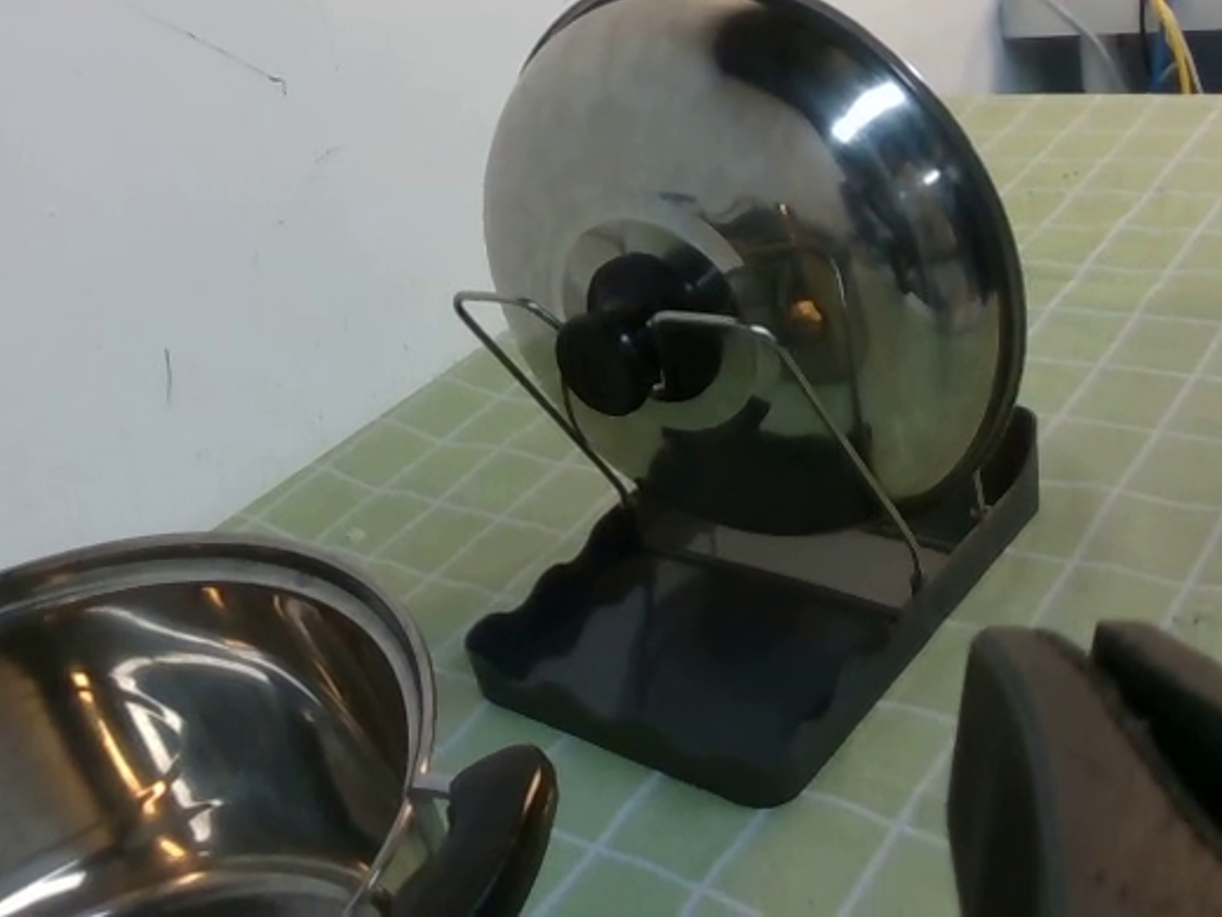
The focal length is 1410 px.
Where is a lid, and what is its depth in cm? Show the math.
Pixel: (713, 146)
Endpoints: (552, 29), (950, 484)
Size in the image = sqrt((950 - 552)^2 + (484 - 29)^2) = 605 px
Real size: about 21.3 cm
Depth = focal length * real size / size in the image = 1410 * 21.3 / 605 = 49.6 cm
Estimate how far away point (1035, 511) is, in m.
0.572
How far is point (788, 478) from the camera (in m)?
0.510
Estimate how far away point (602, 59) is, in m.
0.497
